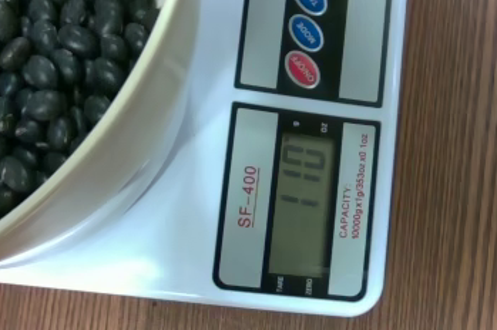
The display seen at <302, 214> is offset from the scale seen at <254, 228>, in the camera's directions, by 0.017 m right, 0.005 m up and 0.002 m forward.
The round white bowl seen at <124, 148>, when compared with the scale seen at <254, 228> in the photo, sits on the left.
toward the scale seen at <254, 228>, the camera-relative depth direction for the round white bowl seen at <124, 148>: farther
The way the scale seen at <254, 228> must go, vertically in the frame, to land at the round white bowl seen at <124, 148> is up.
